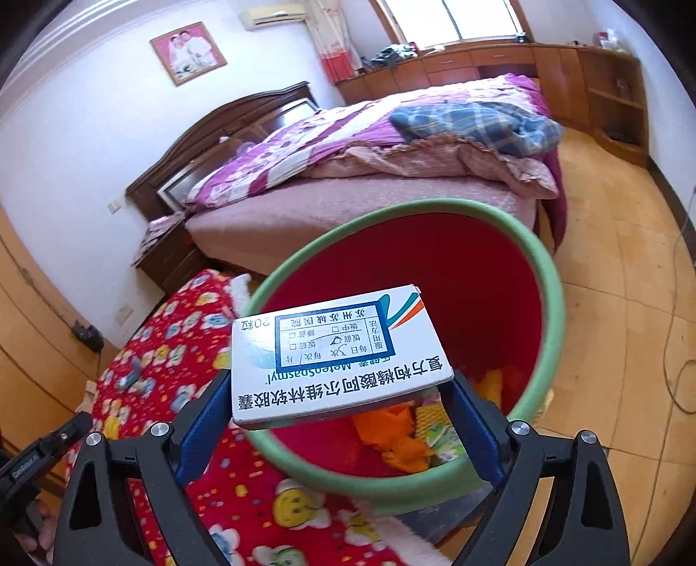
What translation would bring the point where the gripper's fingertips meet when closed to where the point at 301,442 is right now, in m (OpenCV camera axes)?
(-0.030, 0.066, 0.042)

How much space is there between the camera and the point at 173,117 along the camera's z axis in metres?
1.480

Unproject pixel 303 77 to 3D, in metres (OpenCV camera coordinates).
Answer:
(-0.428, -2.413, 2.195)

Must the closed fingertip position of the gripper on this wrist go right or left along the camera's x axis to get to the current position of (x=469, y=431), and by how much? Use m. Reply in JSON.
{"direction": "right", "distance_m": 0.044}

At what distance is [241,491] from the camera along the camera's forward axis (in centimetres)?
13.5

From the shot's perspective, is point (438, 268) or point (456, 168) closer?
point (438, 268)

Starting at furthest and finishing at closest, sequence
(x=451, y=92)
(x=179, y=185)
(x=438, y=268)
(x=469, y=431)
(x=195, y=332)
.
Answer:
1. (x=179, y=185)
2. (x=451, y=92)
3. (x=195, y=332)
4. (x=438, y=268)
5. (x=469, y=431)

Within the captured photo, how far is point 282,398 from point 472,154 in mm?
493

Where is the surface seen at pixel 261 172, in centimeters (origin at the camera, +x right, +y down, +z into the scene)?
(-40.5, -62.5, 119.7)

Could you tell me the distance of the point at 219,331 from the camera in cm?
28.3

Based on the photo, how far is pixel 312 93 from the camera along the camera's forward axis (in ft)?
7.655

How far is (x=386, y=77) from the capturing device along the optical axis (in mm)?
2134

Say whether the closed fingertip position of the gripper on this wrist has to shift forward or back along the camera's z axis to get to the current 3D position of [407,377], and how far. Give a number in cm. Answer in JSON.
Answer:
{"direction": "back", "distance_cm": 3.4}

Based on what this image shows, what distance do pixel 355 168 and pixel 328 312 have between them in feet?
2.147

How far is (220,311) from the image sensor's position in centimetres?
32.8

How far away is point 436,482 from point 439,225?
0.204m

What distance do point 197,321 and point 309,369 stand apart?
0.916 feet

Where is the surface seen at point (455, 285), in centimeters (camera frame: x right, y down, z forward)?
(11.7, -1.3, 26.2)

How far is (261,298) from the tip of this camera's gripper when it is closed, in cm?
13.6

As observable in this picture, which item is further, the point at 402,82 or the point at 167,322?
the point at 402,82

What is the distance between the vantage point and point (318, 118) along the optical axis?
1.923 m

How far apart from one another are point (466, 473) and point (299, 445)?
0.366ft

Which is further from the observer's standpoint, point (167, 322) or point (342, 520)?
point (167, 322)

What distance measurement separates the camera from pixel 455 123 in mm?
411

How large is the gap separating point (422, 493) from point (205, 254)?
1.873m

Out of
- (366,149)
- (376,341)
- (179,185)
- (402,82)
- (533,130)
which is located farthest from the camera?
(402,82)

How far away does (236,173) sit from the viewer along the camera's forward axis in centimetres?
149.1
